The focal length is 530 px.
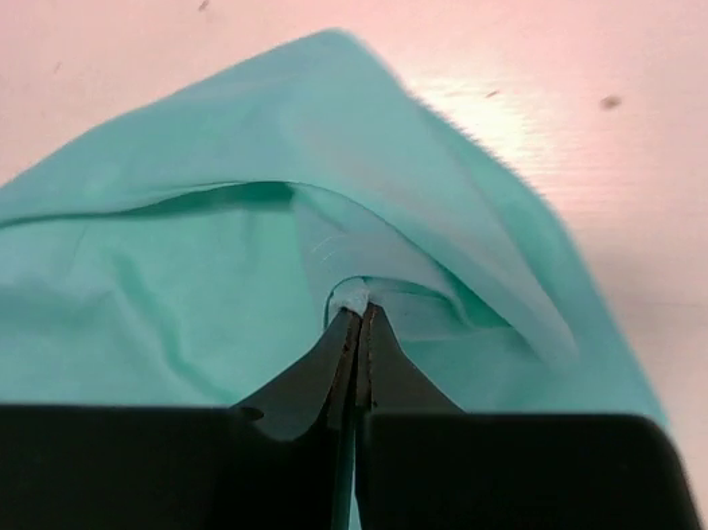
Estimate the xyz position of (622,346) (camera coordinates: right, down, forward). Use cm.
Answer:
(13.1, 4.0, 24.9)

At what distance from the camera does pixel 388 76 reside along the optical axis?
25.8 cm

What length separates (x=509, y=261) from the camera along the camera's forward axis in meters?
0.246

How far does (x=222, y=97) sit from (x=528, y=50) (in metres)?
0.151

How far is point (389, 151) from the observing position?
0.253 m

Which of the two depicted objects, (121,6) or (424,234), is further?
(121,6)

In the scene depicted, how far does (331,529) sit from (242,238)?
22.3cm

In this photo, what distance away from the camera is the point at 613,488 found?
3.0cm

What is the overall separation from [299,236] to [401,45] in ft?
0.351

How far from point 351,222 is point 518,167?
8.5 cm

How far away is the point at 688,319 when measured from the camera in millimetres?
242

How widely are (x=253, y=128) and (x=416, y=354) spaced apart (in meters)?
0.136

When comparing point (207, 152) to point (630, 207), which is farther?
point (207, 152)

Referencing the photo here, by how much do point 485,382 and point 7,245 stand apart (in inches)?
10.54

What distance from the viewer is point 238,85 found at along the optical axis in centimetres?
26.6

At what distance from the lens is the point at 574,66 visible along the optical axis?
24.2 centimetres

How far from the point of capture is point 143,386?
295 millimetres

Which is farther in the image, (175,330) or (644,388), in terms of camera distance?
(175,330)

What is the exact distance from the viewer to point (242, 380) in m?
0.286

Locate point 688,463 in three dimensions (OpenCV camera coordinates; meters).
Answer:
(0.165, 0.098, 0.249)

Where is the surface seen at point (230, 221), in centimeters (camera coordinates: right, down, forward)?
(-6.4, -2.3, 28.0)
